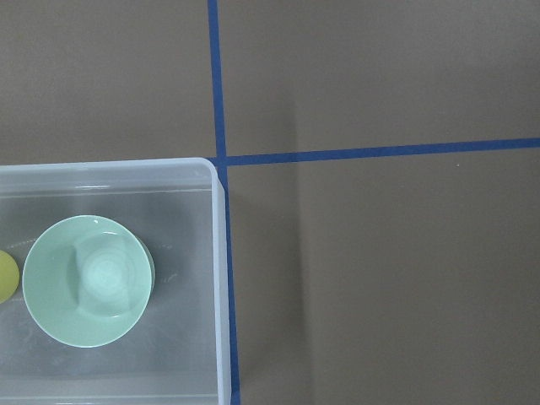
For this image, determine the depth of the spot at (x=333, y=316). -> It's about 0.400 m away.
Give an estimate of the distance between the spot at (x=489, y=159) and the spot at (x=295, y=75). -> About 0.219 m.
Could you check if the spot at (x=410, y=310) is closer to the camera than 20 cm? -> No
